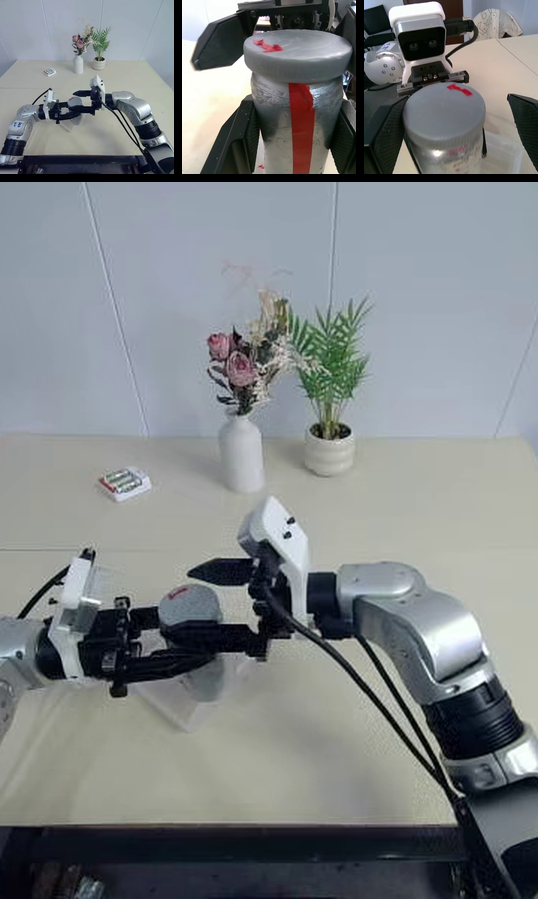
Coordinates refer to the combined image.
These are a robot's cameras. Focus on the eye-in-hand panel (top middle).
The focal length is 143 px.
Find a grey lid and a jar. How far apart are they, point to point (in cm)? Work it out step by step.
Grey lid: pixel (298, 50), depth ≈ 5.8 cm
Jar: pixel (274, 137), depth ≈ 7.1 cm
Gap across the image ≈ 4.1 cm
Depth gap = 7.1 − 5.8 = 1.3 cm
Straight-line distance = √(gap across the image² + depth gap²) = √(4.1² + 1.3²) = 4.3 cm
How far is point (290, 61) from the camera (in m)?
0.052
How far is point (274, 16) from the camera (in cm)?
11.4
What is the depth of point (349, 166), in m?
0.062
